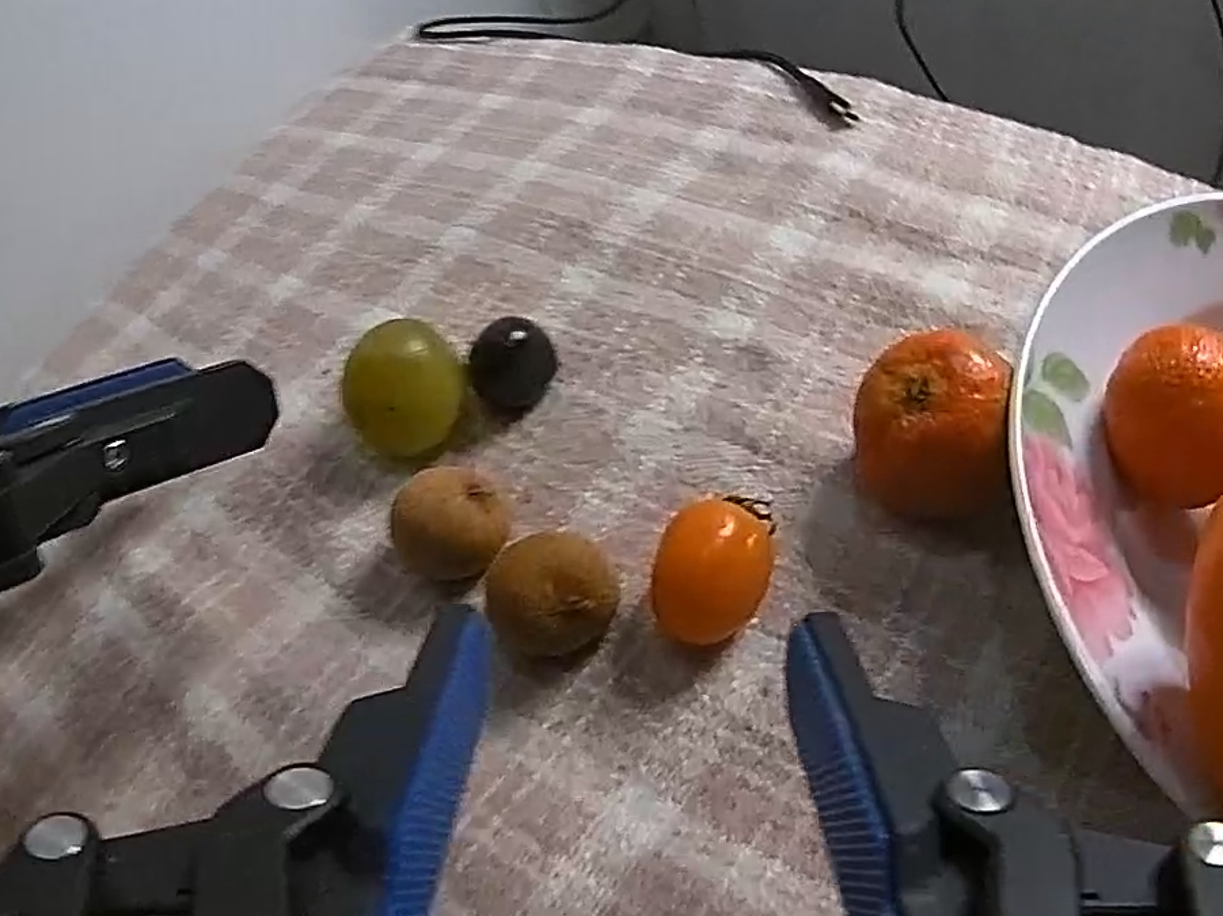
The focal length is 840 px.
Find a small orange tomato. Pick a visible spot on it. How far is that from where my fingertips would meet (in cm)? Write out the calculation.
Where the fingertips would meet: pixel (634, 649), depth ≈ 12.9 cm
Small orange tomato: pixel (711, 571), depth ≈ 15.7 cm
Forward = object depth - fingertip depth = 15.7 - 12.9 = 2.8 cm
Right of the fingertips ≈ 1.5 cm
Down from the fingertips ≈ -0.7 cm
Total distance = √(forward² + right² + down²) = √(2.8² + 1.5² + (-0.7)²) = 3.3 cm
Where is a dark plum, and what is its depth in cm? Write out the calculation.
Location: (509, 364)
Opposite edges: (479, 396), (543, 332)
Size in the image = √((543 - 479)² + (396 - 332)²) = 91 px
Physical size ≈ 2.3 cm
Depth = focal length × physical size / size in the image = 840 × 2.3 / 91 = 21.2 cm
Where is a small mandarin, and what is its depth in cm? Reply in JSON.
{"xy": [1181, 413], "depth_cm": 13.5}
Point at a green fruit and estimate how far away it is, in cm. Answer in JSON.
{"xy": [399, 388], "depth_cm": 19.9}
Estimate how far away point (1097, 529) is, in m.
0.141
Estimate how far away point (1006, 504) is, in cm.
17.4
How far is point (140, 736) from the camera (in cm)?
16.9
